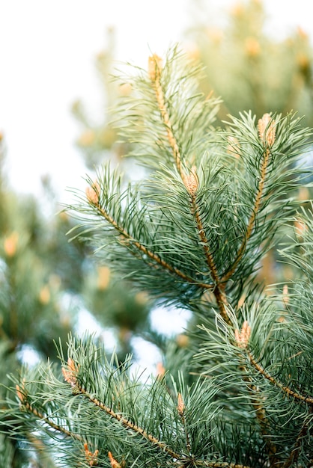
From the lens, the small pine cone at <266, 129> is about 57 centimeters away.
The brown stem at <252, 216> has a depth from the camera of 61 centimeters.
The distance separating the small pine cone at <266, 129> and the brown stem at <252, 216> is roughly 7 centimeters.
Given the spot at <147, 98> and the spot at <312, 322>, the farther one from the lens is the spot at <147, 98>.
The spot at <224, 214> is at a depth of 60 centimeters.
